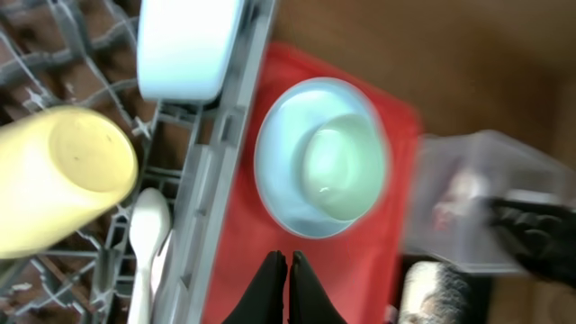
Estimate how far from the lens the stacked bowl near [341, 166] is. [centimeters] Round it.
The camera is 37 centimeters from the stacked bowl near [341, 166].
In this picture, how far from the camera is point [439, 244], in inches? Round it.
I'd estimate 16 inches.
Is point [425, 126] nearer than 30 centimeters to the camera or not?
no
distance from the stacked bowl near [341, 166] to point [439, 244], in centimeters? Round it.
They're about 19 centimeters apart.
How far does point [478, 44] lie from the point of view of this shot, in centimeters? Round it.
Around 52 centimeters.
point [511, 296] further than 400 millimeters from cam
yes
